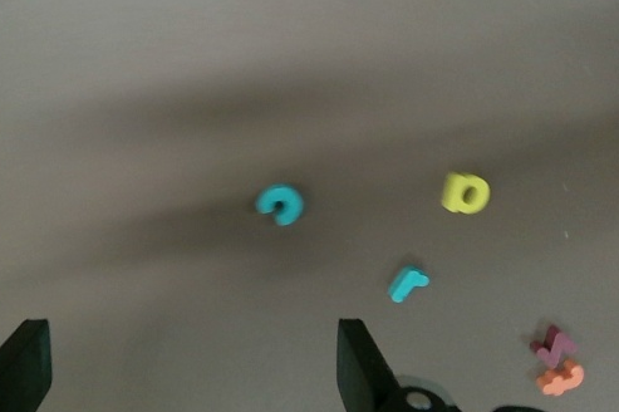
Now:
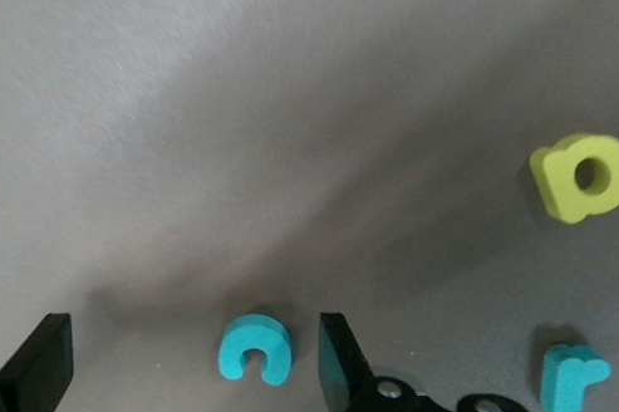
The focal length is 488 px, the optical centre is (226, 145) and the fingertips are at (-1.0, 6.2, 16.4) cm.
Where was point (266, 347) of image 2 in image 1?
[287, 200]
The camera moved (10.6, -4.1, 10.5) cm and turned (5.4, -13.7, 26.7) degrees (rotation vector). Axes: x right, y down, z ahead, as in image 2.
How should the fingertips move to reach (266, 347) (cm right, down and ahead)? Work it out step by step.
Match in image 1: (287, 200)
Lens distortion: small
With the camera's turn undone = (287, 200) rotated by (-5.4, 13.7, -26.7) degrees = (440, 187)
Parallax in x = 440 - 266 = 174 px
Pixels from centre = 440 - 226 = 214 px
Depth = (focal length * move right - pixels from centre * move ahead) / parallax = (488 * 10.6 - 214 * 10.5) / 174 = (5172.8 - 2247) / 174 = 2925.8 / 174 = 16.8 cm
Right of the camera = (x - centre x) * depth / focal length = (266 - 226) * 16.8 / 488 = 1.4 cm
Down from the camera = (y - centre y) * depth / focal length = (347 - 145) * 16.8 / 488 = 7.0 cm
Offset = (right, down, depth) - fingertips = (1.4, 7.0, 16.8) - (-1.0, 6.2, 16.4) = (2.4, 0.8, 0.4) cm
Would closing now pinch that exact spot? maybe
